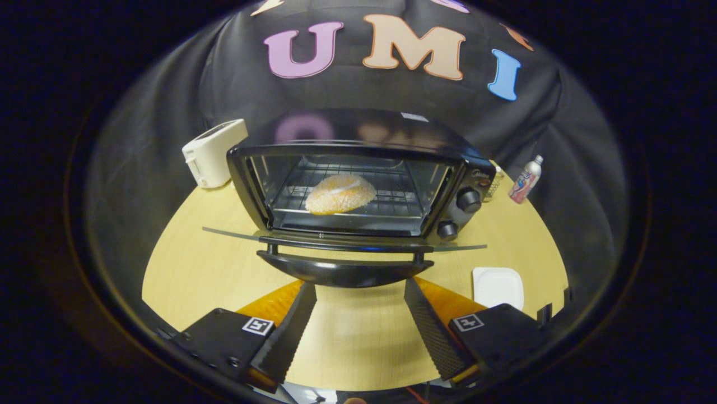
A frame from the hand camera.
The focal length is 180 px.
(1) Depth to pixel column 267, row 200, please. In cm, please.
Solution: 25.2
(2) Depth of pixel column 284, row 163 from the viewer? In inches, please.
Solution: 11.9
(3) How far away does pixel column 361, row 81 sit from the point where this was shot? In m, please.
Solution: 0.479
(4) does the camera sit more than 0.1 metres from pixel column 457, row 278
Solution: Yes
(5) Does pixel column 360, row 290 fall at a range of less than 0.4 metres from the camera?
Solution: Yes
